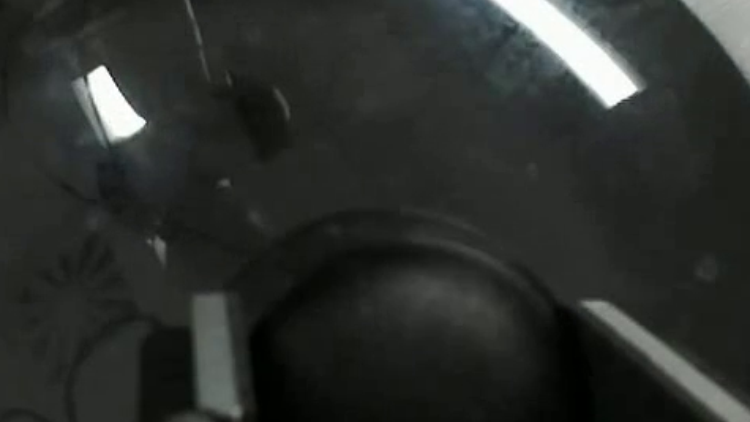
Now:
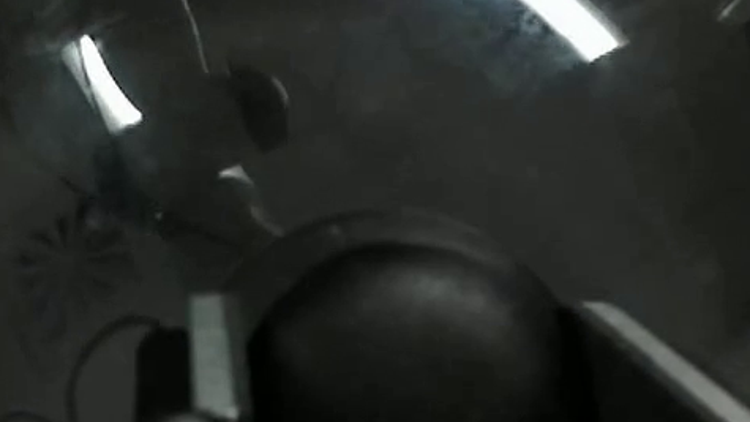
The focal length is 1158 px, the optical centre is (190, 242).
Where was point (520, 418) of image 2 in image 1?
moved
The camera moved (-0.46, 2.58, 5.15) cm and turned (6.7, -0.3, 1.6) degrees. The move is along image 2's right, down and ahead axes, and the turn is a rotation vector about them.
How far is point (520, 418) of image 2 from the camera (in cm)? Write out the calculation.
Match in image 1: it moved, so can't triangulate
Depth by eye ≈ 15.2 cm
